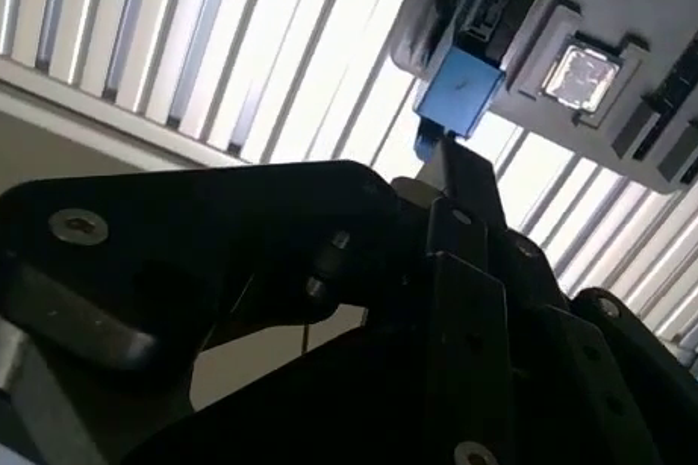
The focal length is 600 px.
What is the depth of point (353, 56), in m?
0.354
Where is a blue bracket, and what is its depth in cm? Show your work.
Location: (459, 93)
Opposite edges: (421, 158), (479, 59)
Apparent size = √((479 − 421)² + (158 − 59)²) = 115 px
Actual size ≈ 4.0 cm
Distance from the camera = focal length × actual size ÷ apparent size = 600 × 4.0 ÷ 115 = 20.9 cm
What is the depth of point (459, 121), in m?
0.205
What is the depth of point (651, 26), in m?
0.338
